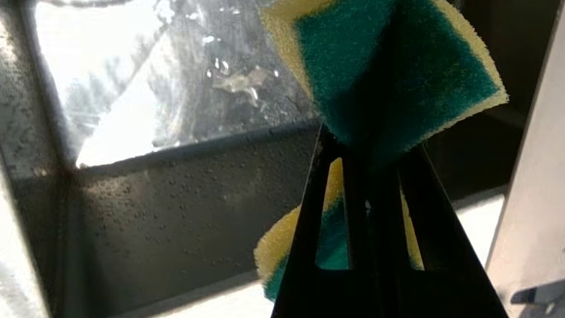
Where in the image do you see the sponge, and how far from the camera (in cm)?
[385, 58], 9.5 cm

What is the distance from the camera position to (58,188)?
1.408 ft

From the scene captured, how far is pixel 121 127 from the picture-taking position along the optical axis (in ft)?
1.578

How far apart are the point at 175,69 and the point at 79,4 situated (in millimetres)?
102

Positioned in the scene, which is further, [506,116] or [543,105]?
[506,116]

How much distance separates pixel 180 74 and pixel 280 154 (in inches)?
5.13

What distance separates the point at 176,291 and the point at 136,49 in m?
0.239

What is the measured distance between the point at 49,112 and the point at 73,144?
0.037 m

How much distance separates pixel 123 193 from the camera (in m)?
0.457

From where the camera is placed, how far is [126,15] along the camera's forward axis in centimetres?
45.4

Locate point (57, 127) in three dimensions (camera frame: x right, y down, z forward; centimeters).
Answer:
(-19.9, -2.9, 44.9)

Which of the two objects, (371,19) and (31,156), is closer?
(371,19)

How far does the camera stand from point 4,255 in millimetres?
273

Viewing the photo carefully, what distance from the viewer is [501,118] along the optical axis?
0.544 meters

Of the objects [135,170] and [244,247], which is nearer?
[244,247]

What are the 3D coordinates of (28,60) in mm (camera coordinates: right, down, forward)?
(-203, -80, 404)

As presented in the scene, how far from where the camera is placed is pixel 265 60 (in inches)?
20.83

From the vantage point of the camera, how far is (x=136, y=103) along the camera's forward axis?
1.581 feet
